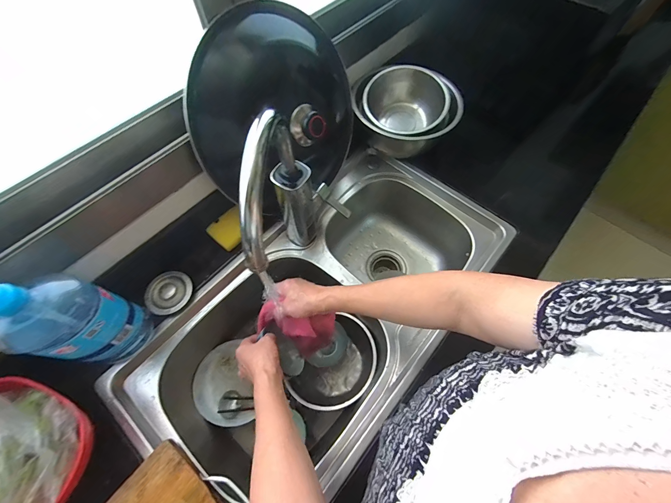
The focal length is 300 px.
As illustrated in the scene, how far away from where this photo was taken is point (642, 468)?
153mm

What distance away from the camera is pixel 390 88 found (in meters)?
0.723

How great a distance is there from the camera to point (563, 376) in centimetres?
21.1

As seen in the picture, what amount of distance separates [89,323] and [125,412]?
0.181m

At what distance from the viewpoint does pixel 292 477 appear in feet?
1.086

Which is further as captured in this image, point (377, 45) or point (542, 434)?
point (377, 45)

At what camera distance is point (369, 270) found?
32.08 inches

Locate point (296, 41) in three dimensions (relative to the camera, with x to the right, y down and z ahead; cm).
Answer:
(-6.8, -37.4, 52.6)

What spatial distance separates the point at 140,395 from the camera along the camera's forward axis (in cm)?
51.3

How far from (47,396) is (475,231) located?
81.7 cm

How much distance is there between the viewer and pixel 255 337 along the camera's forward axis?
57.3cm

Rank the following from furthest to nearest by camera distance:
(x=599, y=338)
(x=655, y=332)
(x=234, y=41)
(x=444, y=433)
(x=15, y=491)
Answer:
1. (x=234, y=41)
2. (x=15, y=491)
3. (x=444, y=433)
4. (x=599, y=338)
5. (x=655, y=332)

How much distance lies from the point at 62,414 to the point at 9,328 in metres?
0.138

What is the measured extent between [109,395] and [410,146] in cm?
76.9

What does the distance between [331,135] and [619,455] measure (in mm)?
621

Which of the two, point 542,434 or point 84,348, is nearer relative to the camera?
point 542,434

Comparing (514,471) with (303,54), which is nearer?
(514,471)

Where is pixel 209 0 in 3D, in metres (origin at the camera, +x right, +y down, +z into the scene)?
(-0.175, -0.348, 0.411)

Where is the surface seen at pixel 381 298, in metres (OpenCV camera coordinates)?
(0.066, 0.068, 0.423)

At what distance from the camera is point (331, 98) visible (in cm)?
60.3

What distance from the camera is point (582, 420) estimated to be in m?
0.181

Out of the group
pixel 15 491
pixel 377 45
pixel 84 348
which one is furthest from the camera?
pixel 377 45

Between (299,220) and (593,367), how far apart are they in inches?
17.86
